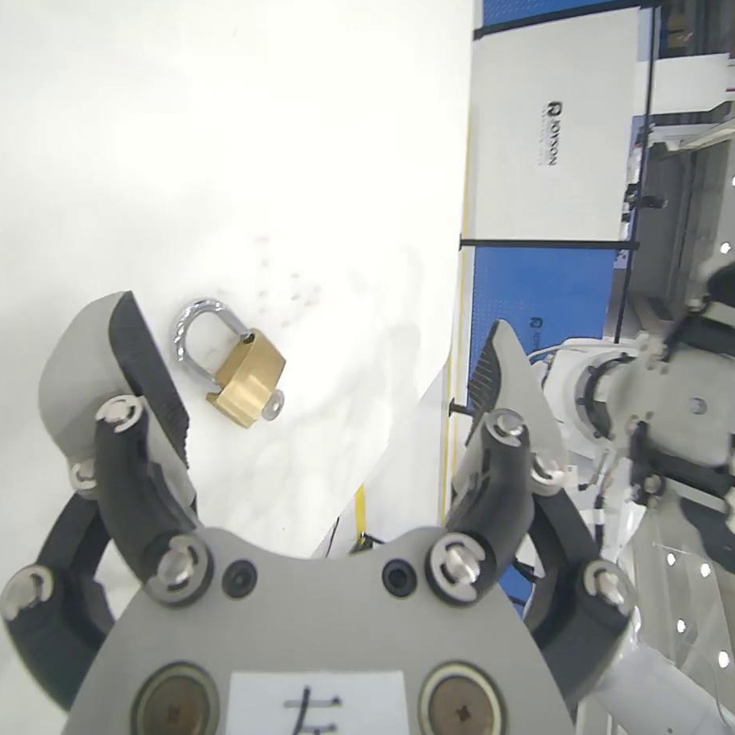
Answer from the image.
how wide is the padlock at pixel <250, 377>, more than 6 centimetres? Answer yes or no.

no

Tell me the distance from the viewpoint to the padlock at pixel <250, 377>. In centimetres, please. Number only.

19.7

